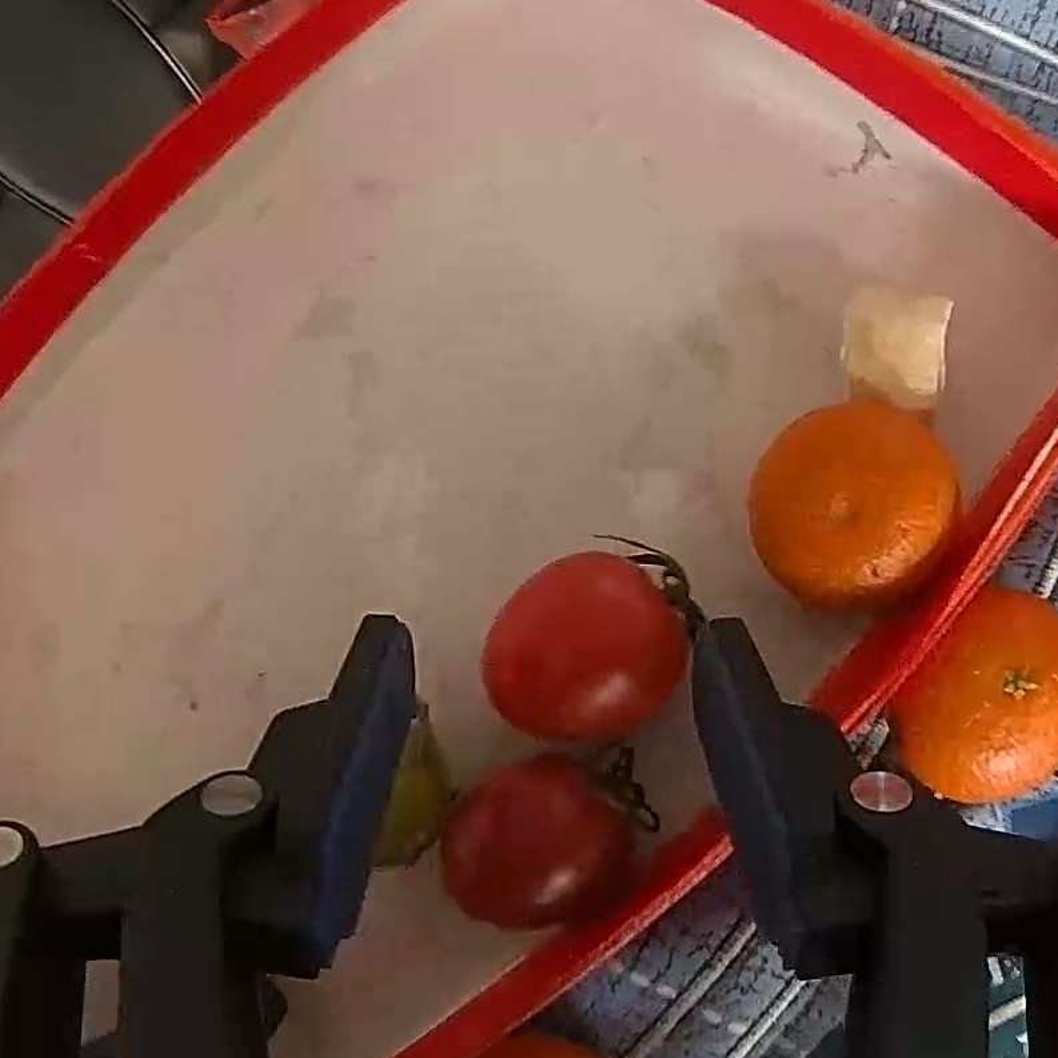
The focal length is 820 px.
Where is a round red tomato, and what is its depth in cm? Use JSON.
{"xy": [563, 691], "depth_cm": 11.7}
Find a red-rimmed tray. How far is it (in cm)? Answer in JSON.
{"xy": [490, 276], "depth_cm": 18.4}
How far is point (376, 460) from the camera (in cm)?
17.3
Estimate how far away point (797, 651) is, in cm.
13.6
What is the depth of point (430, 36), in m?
0.212
